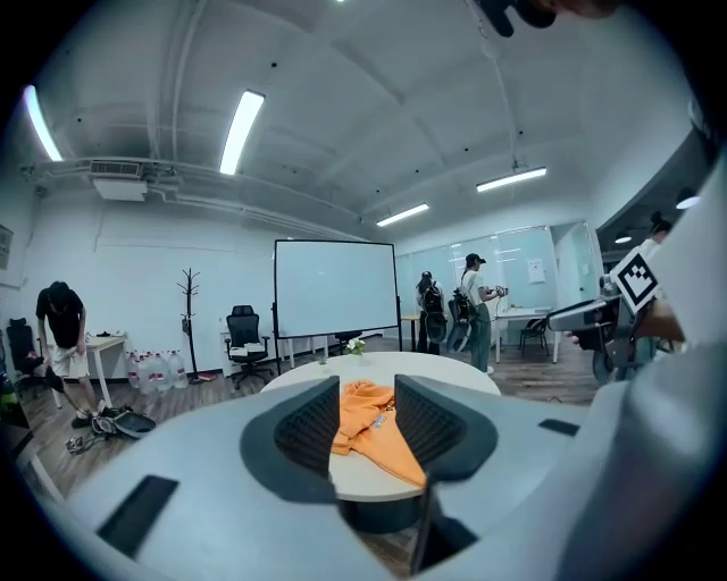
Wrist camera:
How far back from the lens is the black office chair at <241, 335> (m)? Roughly is fine. Tell me briefly. It's roughly 2.3 meters from the lens.
Tell me how far it is between pixel <412, 196> and the black office chair at <241, 335>. (Unit: m) Roughly is fine. Tell me briefly. Around 4.6 meters.
I want to know how far the cap at <474, 259> is from the camera. (Unit: m) Roughly is fine. Tell me briefly. 1.9 meters.
Please tell me the depth of pixel <306, 243> as seen from the camera. (Unit: m) Roughly is fine. Tell me briefly. The camera is 1.5 meters from pixel <306, 243>.
